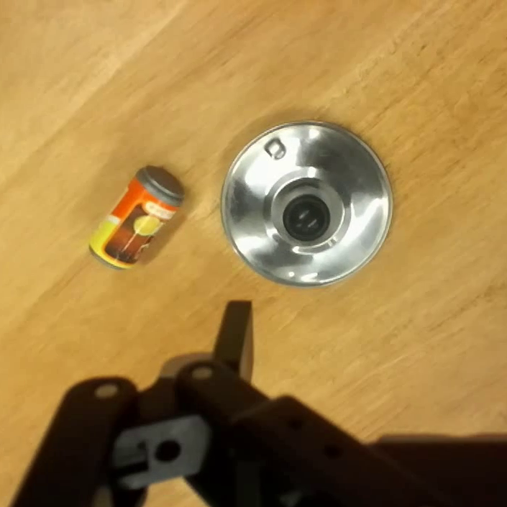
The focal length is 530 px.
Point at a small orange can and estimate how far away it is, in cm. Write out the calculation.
Location: (136, 217)
Edge pixels: (106, 262), (170, 173)
Span in the image = sqrt((170 - 106)^2 + (262 - 173)^2) = 110 px
True span: about 5.9 cm
Depth = focal length * true span / span in the image = 530 * 5.9 / 110 = 28.4 cm
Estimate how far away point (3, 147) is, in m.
0.288
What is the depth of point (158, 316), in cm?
32.5
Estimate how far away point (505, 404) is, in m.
0.353
